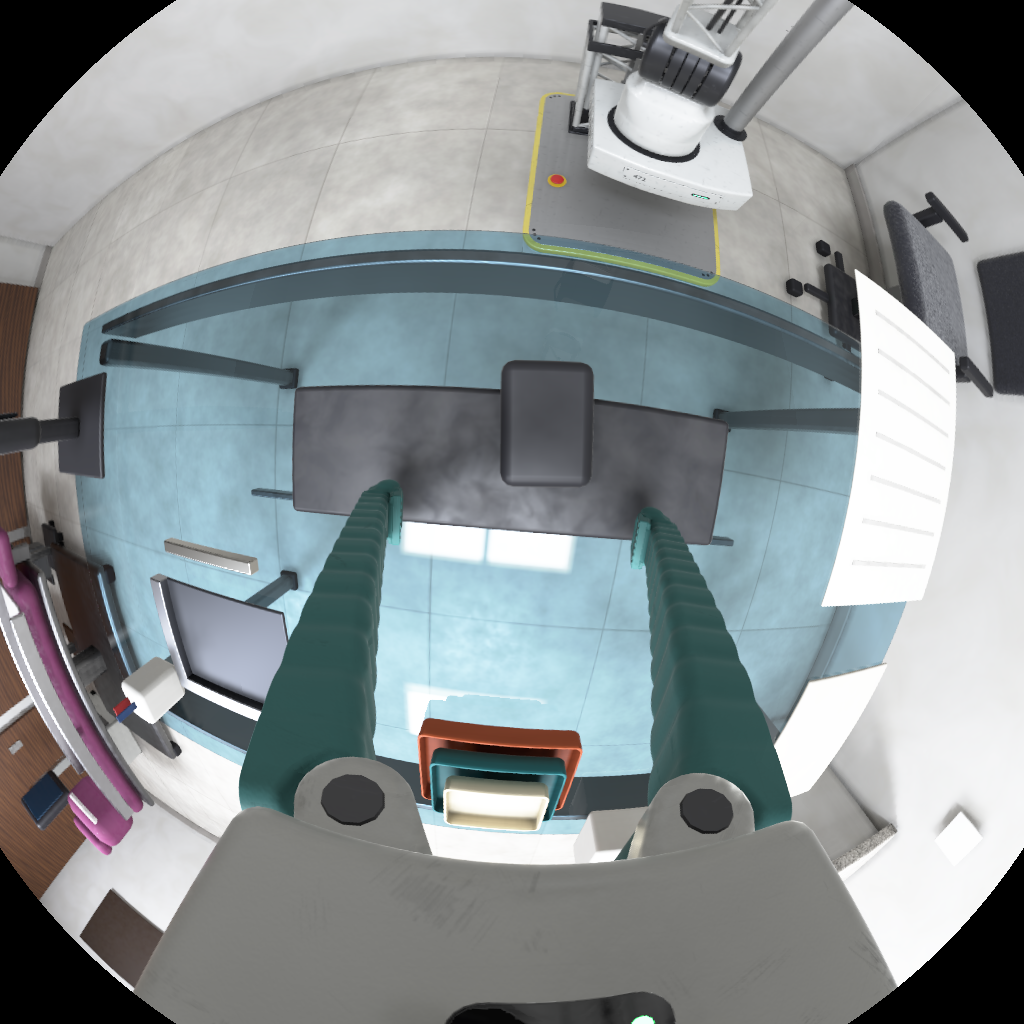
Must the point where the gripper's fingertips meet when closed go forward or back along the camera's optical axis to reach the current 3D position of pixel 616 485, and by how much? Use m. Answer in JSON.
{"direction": "forward", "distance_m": 0.027}

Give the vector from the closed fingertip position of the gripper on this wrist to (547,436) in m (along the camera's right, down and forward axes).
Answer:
(0.024, -0.069, -0.005)

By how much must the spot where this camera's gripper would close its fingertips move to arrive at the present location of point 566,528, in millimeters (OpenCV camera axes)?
(45, 8, 36)

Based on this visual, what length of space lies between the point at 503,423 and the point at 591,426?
74mm

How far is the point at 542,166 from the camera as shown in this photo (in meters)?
0.65

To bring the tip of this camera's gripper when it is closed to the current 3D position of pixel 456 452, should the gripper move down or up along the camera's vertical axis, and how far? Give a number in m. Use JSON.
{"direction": "up", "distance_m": 0.060}

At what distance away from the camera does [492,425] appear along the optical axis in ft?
1.05

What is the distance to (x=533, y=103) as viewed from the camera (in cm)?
78.6

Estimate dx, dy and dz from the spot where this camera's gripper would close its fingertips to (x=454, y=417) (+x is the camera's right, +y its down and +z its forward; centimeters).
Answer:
(-5.7, -9.1, 1.6)

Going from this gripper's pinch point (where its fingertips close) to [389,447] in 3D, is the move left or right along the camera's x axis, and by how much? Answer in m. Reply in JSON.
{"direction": "left", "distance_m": 0.119}

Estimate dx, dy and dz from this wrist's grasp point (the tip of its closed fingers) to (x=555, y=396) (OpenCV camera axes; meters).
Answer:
(0.030, -0.102, -0.012)

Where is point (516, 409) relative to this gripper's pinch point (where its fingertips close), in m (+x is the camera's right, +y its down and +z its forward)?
(-0.002, -0.091, -0.009)

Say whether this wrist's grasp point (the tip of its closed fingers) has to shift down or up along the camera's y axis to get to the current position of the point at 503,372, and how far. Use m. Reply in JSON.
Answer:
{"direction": "up", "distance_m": 0.123}

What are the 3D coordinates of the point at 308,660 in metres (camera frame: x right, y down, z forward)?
(-0.048, 0.035, 0.073)

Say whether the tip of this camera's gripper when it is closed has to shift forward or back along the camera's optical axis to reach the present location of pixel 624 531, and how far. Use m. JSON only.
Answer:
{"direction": "forward", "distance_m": 0.036}

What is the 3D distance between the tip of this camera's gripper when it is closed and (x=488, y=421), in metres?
0.09

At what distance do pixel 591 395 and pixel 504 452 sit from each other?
0.09m

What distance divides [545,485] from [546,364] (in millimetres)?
102

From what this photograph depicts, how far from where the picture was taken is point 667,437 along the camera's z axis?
320mm

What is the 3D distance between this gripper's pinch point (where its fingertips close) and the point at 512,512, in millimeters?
35
